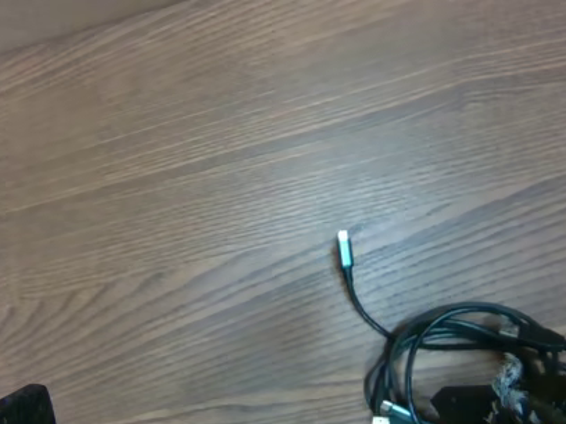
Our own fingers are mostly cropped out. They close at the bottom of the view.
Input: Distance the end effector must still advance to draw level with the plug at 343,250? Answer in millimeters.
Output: roughly 276 millimeters
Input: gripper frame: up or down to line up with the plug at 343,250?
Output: down
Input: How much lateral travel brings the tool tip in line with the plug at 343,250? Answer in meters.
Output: 0.057 meters right
